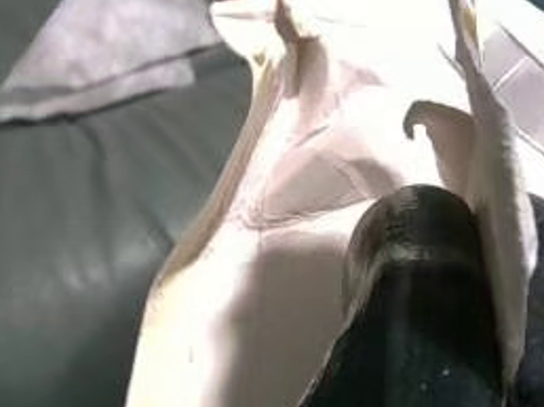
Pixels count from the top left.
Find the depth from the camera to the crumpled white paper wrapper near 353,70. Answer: 13.0 cm
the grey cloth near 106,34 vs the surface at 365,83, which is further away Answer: the grey cloth near 106,34
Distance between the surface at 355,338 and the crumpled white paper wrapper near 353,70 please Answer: 6.9 cm
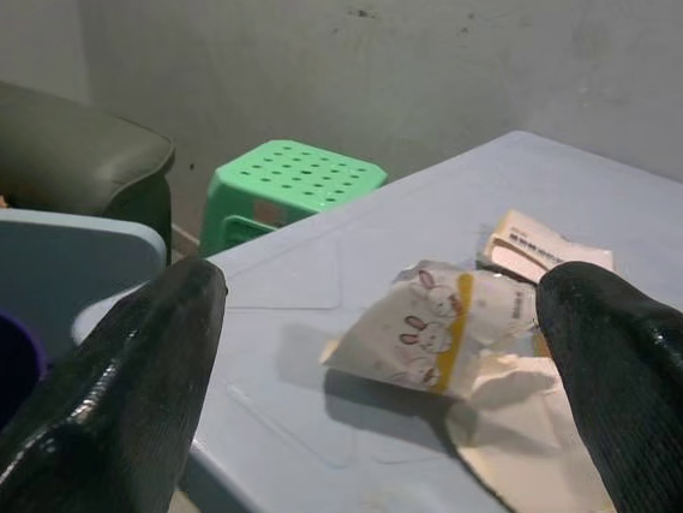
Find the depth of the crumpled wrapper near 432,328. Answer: 23.3 cm
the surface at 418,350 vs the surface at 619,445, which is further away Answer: the surface at 418,350
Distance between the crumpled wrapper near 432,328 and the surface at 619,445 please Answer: 15.9 cm
